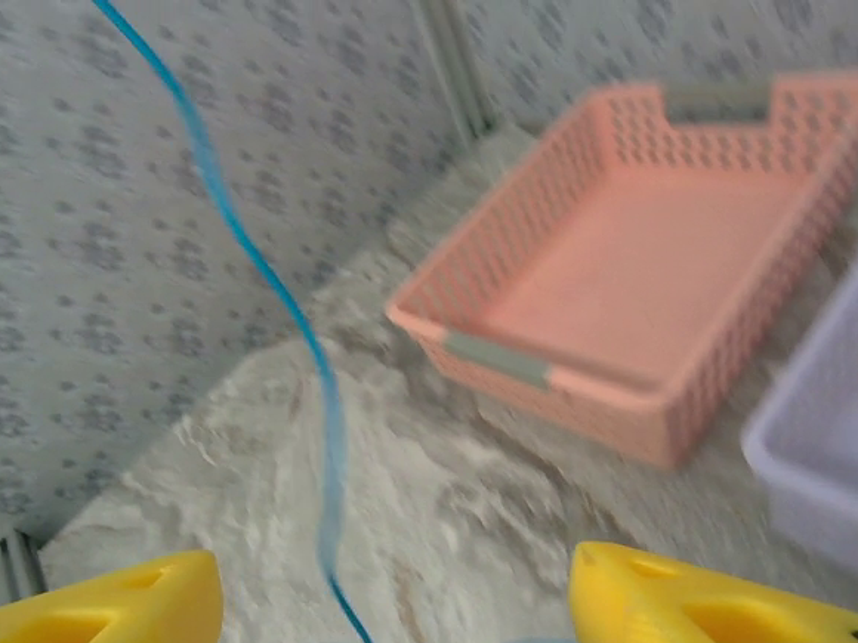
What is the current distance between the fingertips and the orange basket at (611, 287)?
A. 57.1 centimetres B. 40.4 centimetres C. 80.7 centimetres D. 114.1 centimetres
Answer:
B. 40.4 centimetres
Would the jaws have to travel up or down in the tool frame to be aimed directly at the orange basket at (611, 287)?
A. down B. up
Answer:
A. down
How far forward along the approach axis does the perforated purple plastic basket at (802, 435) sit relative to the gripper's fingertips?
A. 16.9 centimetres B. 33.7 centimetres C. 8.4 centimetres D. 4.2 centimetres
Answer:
A. 16.9 centimetres
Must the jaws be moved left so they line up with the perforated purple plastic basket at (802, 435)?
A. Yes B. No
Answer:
B. No
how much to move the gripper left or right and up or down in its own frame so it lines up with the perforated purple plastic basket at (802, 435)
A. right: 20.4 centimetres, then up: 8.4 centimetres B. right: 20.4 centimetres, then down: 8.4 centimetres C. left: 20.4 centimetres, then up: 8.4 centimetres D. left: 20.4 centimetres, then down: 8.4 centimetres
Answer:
B. right: 20.4 centimetres, then down: 8.4 centimetres
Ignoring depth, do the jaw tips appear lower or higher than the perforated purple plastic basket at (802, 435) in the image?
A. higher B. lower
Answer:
B. lower
